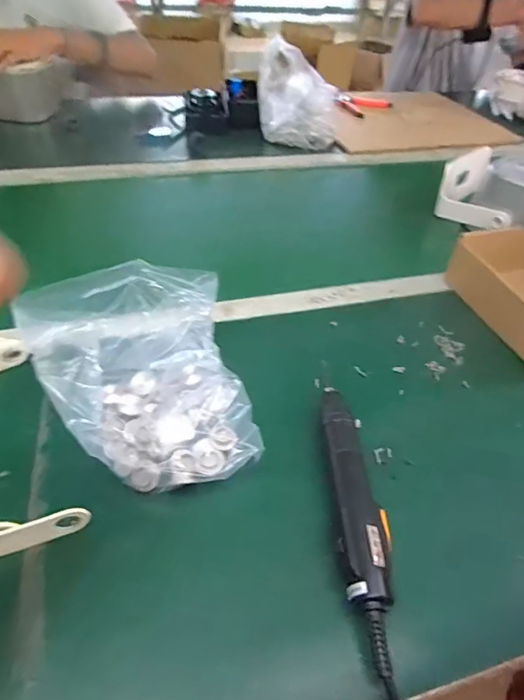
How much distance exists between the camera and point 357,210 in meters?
0.854

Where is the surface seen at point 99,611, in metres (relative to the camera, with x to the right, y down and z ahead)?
(-0.117, 0.188, 0.337)

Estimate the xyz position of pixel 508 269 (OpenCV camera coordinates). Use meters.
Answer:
(0.355, -0.115, 0.671)

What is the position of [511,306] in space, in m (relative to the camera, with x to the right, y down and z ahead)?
(0.294, -0.051, 0.548)

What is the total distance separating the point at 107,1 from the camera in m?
1.164

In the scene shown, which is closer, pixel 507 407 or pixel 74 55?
pixel 507 407

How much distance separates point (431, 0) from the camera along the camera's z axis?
1.096 metres

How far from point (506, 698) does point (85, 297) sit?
1.087m

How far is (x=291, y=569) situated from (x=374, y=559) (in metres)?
0.067

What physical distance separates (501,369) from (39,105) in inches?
39.21

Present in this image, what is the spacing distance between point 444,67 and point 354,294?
44.96 inches

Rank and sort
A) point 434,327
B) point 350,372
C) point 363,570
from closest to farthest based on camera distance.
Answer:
point 363,570, point 350,372, point 434,327

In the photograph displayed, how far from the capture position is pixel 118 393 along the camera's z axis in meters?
0.469

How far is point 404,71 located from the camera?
54.23 inches

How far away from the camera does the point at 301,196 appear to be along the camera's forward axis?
863 mm

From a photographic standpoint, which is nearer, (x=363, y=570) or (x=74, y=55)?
(x=363, y=570)

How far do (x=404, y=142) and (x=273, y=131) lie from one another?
308mm

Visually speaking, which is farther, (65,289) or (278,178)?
(278,178)

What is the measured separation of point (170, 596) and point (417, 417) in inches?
11.23

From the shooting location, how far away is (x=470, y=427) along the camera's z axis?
1.547 feet

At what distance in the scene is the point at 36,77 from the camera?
0.912 metres

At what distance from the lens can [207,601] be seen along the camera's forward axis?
0.354 m

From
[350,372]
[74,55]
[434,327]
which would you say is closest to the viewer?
[350,372]
